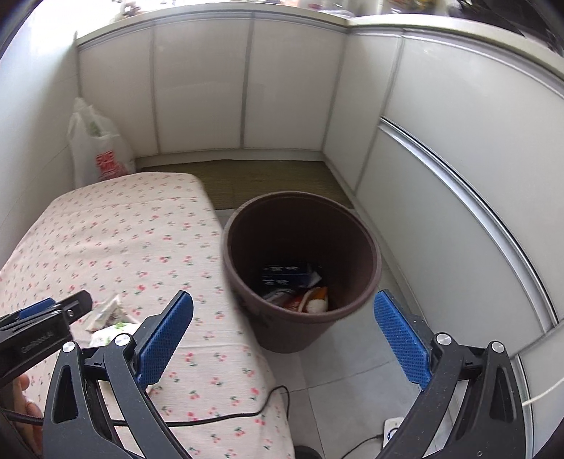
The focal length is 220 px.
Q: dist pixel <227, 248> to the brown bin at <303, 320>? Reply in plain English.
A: My estimate is 14.6 cm.
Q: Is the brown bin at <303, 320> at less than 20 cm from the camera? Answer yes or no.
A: no
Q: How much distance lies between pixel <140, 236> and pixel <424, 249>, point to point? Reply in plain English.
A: Estimated: 62.4 cm.
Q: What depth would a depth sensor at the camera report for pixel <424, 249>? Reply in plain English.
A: Roughly 47.5 cm from the viewpoint.
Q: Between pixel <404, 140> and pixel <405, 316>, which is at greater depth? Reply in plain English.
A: My answer is pixel <404, 140>.
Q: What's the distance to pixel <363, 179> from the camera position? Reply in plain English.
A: Estimated at 74.2 cm.
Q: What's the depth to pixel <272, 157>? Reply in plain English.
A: Approximately 106.4 cm.
